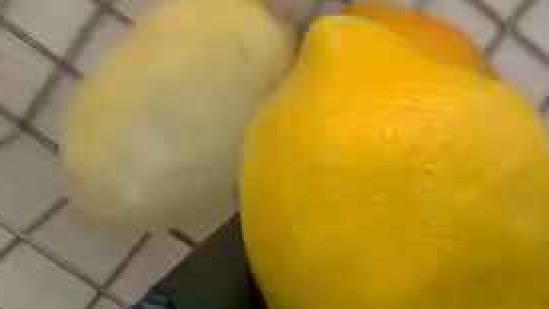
The scene depth at the oval yellow lemon near <411, 247> is 3 inches.
Between pixel <451, 125> and pixel <57, 81>, the distance is 7 inches.
The camera sees pixel <307, 237> at a depth of 3 inches.
From the lens, pixel <71, 257> is about 9 inches away.
Pixel <233, 251> and the oval yellow lemon near <411, 247> sit about 1 inch from each other.
From the camera's viewpoint, the closer of pixel <57, 81> and pixel <451, 125> is pixel <451, 125>.
The estimated distance from pixel <71, 257> to pixel <499, 1> is 7 inches.
